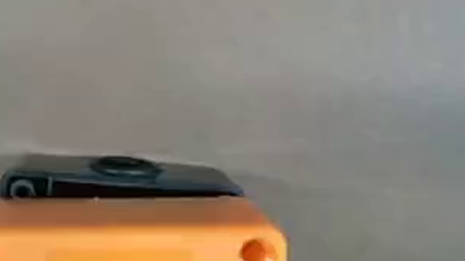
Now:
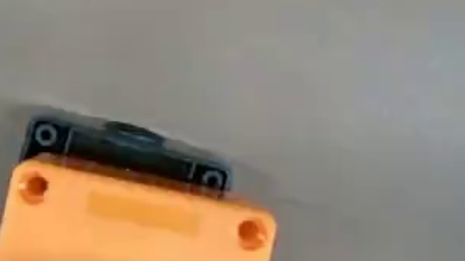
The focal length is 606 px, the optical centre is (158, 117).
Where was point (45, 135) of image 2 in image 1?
[22, 192]
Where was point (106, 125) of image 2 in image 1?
[91, 164]
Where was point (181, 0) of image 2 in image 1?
[148, 7]
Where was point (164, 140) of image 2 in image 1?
[160, 169]
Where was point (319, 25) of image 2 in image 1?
[309, 4]
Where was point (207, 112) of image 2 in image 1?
[202, 126]
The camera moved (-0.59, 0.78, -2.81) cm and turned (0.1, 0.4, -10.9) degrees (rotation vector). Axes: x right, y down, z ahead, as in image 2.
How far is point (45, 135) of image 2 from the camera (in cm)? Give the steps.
Match in image 1: (22, 192)
Lens distortion: small
Without the rotation = (22, 192) rotated by (-0.1, -0.4, 10.9) degrees = (6, 166)
Parallax in x = 6 − 45 = -39 px
Pixels from centre = 6 − 158 = -152 px
Depth = (focal length × move right − pixels from centre × move ahead) ÷ parallax = (606 × (-0.59) − (-152) × (-2.81)) ÷ (-39) = (-357.54 − 427.12) ÷ (-39) = -784.66 ÷ (-39) = 20.1 cm
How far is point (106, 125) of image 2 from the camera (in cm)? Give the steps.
Match in image 1: (91, 164)
Lens distortion: small
Without the rotation = (91, 164) rotated by (-0.1, -0.4, 10.9) degrees = (79, 151)
Parallax in x = 79 − 106 = -27 px
Pixels from centre = 79 − 158 = -79 px
Depth = (focal length × move right − pixels from centre × move ahead) ÷ parallax = (606 × (-0.59) − (-79) × (-2.81)) ÷ (-27) = (-357.54 − 221.99) ÷ (-27) = -579.53 ÷ (-27) = 21.5 cm
